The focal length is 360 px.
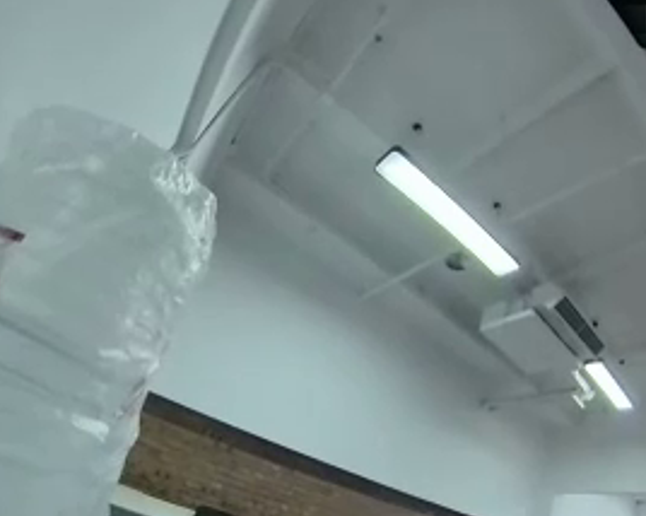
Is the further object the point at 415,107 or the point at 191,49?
the point at 415,107

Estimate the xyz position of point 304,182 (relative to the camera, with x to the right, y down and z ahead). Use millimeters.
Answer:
(-132, -571, 2819)

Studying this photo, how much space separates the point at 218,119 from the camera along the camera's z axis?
168.8 cm

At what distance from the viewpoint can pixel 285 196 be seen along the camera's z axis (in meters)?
2.791

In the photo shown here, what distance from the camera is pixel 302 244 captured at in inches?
123.77

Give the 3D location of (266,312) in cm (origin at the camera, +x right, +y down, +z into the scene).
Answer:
(-43.5, 40.5, 276.5)

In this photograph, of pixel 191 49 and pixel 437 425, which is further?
pixel 437 425

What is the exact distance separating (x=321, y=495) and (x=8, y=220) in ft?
9.498

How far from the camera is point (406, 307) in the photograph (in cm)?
338.0

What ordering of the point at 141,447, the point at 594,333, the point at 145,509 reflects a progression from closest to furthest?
the point at 145,509, the point at 141,447, the point at 594,333

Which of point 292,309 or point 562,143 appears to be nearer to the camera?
point 562,143

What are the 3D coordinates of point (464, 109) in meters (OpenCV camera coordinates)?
(0.844, -0.931, 2.225)

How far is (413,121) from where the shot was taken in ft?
7.783

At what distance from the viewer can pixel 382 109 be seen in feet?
7.780

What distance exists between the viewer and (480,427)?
3525 millimetres

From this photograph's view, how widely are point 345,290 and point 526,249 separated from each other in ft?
5.045

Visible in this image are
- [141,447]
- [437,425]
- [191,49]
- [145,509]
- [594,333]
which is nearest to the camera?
[191,49]

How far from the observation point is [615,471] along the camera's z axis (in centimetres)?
318.1

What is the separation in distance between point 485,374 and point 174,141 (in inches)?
152.40

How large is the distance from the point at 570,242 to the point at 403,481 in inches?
94.44

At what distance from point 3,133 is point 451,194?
2.061m

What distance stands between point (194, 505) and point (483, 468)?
305.6 cm

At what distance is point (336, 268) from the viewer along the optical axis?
3.241 m
